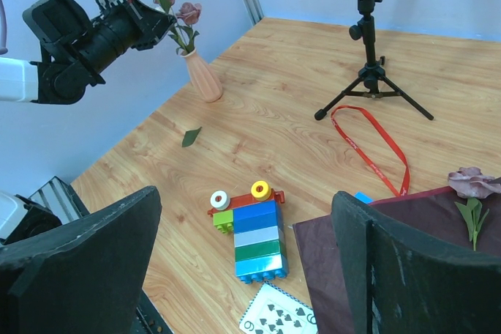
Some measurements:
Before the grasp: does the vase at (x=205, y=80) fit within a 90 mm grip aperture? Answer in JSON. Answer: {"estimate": true}
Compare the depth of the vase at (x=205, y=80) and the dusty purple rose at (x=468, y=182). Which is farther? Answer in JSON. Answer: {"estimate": "vase"}
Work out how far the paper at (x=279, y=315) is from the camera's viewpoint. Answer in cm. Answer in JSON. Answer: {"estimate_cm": 38.5}
